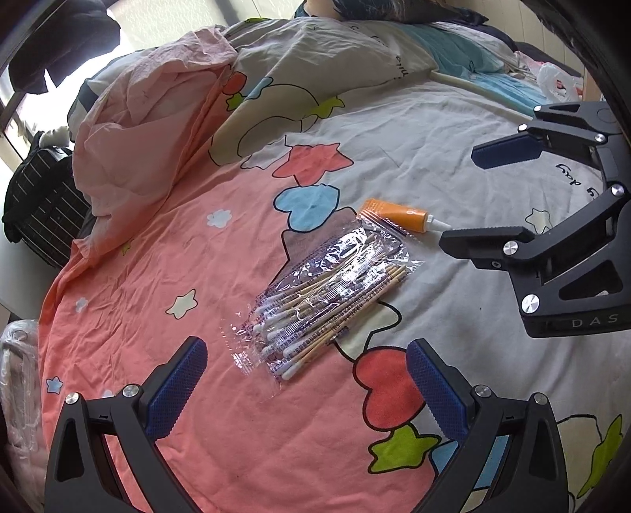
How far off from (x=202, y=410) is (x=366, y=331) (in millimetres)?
123

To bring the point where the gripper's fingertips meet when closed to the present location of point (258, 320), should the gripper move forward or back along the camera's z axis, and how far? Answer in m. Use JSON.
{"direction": "forward", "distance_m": 0.027}

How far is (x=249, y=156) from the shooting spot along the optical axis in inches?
11.47

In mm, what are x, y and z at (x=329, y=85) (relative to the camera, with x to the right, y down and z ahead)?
(36, -286, 296)

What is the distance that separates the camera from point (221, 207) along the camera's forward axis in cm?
24.5

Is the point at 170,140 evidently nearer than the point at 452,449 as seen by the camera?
No

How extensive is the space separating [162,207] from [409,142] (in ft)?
1.067

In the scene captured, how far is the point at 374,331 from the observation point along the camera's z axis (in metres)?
0.137

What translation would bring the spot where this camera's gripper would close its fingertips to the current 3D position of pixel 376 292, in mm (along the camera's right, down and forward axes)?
(43, -21, 14)

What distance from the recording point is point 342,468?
99 millimetres

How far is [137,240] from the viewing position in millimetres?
268

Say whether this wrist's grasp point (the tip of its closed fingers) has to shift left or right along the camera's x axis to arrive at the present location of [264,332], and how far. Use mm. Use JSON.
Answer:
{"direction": "left", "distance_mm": 27}

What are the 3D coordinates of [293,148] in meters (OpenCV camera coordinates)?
(-0.015, -0.146, 0.265)

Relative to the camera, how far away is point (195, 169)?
309mm

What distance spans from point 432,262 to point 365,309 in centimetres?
5.6

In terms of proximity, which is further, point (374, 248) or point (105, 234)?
point (105, 234)

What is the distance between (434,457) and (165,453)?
185 mm

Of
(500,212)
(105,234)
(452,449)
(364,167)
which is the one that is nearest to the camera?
(452,449)

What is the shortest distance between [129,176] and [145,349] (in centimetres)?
24.9

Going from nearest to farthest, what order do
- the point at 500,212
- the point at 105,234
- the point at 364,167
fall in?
the point at 500,212
the point at 364,167
the point at 105,234

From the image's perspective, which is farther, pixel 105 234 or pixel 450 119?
pixel 105 234

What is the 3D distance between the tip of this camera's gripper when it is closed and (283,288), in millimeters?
46

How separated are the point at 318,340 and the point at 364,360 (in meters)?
0.030

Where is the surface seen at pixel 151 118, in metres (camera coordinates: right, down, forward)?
(-0.225, -0.221, 0.248)

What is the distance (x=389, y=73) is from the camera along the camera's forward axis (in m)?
0.294

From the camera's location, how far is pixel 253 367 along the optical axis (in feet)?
0.477

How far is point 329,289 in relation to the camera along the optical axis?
15.3 centimetres
